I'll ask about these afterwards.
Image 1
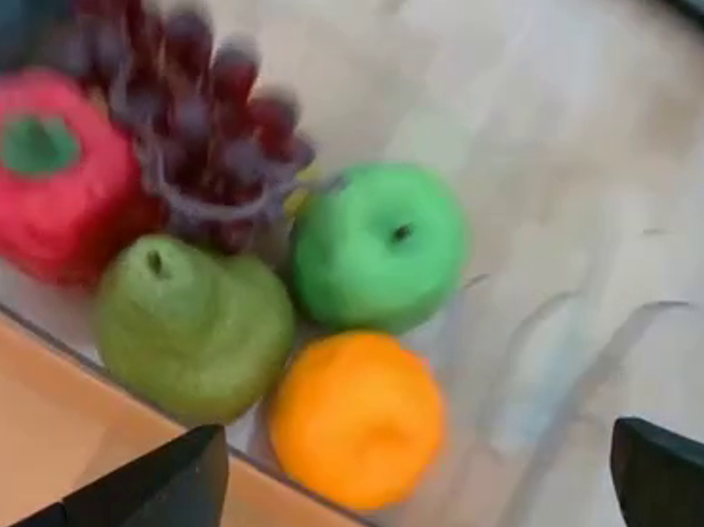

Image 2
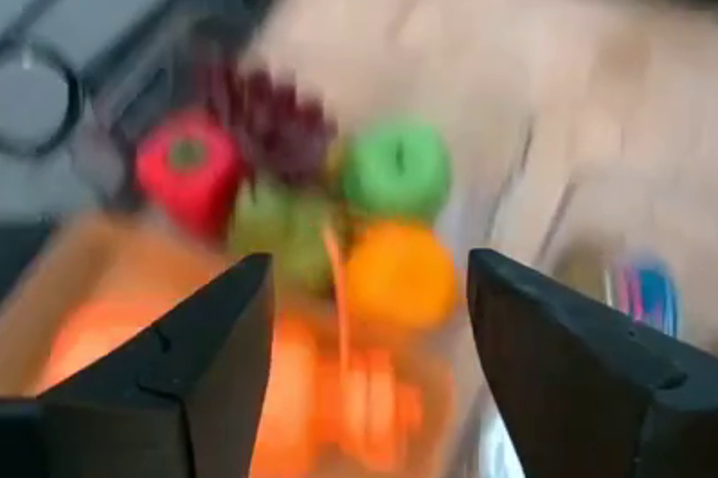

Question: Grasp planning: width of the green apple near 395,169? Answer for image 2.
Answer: About 2.7 inches

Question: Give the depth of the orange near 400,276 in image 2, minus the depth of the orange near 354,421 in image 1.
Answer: 4.3 inches

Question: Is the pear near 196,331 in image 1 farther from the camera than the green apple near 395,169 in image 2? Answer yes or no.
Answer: No

